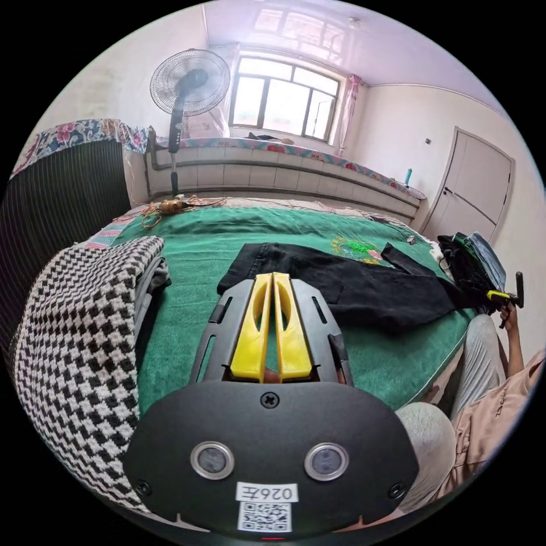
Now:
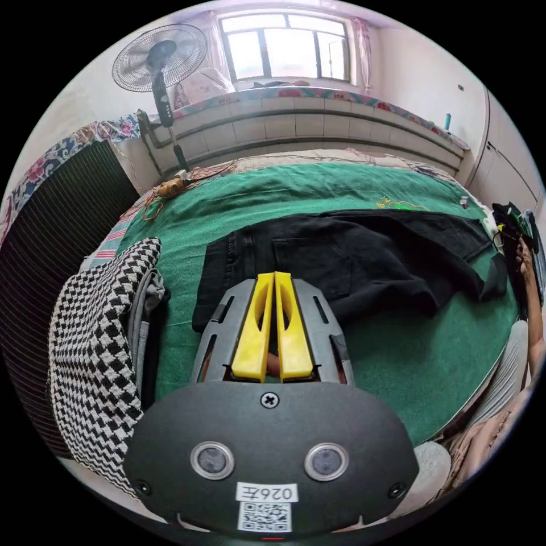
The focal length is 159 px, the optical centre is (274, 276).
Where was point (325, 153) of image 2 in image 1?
[296, 203]
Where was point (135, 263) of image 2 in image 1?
[149, 246]
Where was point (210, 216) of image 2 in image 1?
[204, 235]
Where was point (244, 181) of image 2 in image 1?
[234, 213]
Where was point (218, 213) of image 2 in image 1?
[211, 234]
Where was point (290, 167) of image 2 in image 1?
[270, 210]
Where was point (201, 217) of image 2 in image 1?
[195, 234]
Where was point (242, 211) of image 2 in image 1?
[231, 235]
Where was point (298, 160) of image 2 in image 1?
[275, 205]
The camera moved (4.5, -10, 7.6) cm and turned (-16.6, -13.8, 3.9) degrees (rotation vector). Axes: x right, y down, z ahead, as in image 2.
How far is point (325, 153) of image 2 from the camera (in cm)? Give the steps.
Same point in image 1: (296, 203)
Lens distortion: too large to triangulate
Estimated depth ≈ 54.9 cm
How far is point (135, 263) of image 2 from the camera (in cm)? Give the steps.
Same point in image 1: (149, 246)
Lens distortion: too large to triangulate
Estimated depth ≈ 20.6 cm
